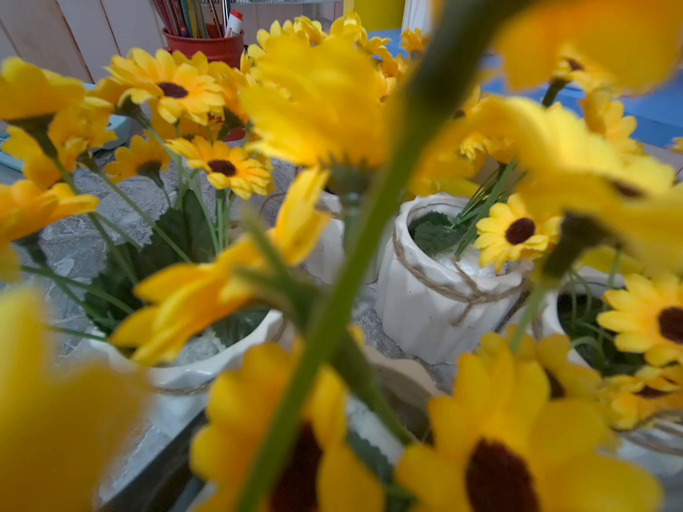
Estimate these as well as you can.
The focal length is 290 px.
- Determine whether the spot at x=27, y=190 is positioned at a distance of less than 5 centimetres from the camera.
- No
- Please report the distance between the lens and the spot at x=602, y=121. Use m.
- About 0.106 metres
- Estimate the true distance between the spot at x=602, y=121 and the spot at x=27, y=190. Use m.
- About 0.208 metres
